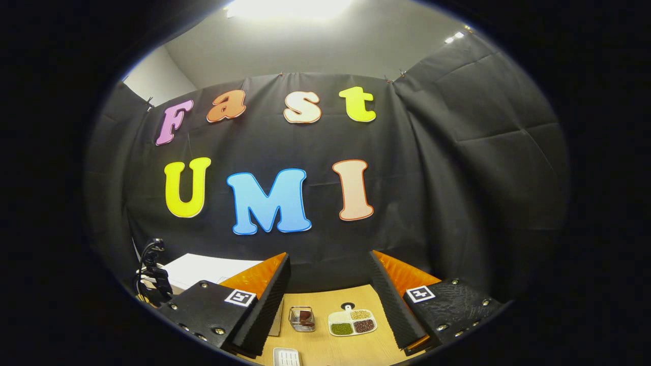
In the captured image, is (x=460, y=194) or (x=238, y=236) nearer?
(x=460, y=194)

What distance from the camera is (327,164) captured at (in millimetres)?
729

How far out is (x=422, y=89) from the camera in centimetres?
60.5

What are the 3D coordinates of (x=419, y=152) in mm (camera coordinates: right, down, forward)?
(464, -191, 704)

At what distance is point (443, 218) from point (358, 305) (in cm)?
53.8

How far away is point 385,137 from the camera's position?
771 mm

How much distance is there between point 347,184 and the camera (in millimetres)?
731

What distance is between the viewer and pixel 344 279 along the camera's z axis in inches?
24.81

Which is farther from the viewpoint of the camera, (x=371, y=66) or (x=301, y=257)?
(x=371, y=66)

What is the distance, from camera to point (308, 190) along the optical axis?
2.300 ft

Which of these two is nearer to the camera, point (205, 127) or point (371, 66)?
point (205, 127)

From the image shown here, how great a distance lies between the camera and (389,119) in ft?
2.575

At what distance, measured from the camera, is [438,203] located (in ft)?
1.915

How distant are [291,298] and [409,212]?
2.351ft

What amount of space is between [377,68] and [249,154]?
1.132m

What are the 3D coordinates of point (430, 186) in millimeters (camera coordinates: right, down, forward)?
(471, 5, 630)

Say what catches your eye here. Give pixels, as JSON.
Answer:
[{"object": "bench", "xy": [325, 351]}]

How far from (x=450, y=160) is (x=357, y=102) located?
1.931 feet
